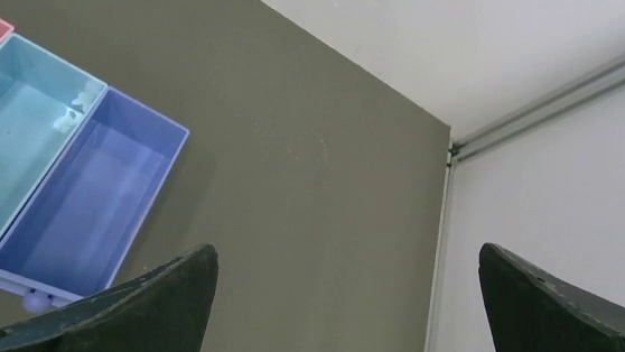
Input: Project the fingertip-to-light blue bin at (48, 98) vector onto the approach axis: how long is it? Answer in millimeters. A rough figure will do.
Output: 243 mm
Input: Determine the axial distance between the fingertips and the purple-blue bin at (65, 244). Answer in millimeters. A rough figure will do.
Output: 125 mm
Input: Looking at the image, is the purple-blue bin at (65, 244) situated on the gripper's left or right?
Output: left
Input: Should the TCP slide left or right to align with the light blue bin at (48, 98)?
Output: left
